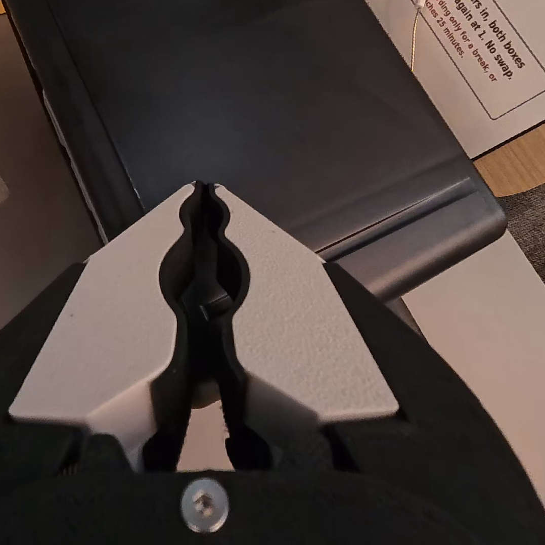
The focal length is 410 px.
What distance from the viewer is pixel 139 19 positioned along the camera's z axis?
6.15 inches

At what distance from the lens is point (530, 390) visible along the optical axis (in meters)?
0.45

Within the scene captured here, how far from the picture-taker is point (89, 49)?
0.482 ft

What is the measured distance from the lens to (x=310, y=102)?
174 millimetres

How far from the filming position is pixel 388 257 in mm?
172

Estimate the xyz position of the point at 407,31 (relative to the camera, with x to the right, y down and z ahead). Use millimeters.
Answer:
(90, -165, 274)

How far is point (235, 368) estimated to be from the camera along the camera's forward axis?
0.244ft

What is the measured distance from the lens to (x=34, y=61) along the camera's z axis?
0.469 ft

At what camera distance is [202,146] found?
0.15 m

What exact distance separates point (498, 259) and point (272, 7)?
38.1 cm

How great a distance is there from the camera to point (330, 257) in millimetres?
164

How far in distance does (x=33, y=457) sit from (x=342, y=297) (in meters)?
0.06

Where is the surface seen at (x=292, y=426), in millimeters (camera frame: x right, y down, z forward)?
(3, 24, 71)

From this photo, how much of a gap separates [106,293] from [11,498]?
0.136 feet

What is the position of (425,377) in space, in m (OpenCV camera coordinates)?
(0.025, 0.017, 0.078)
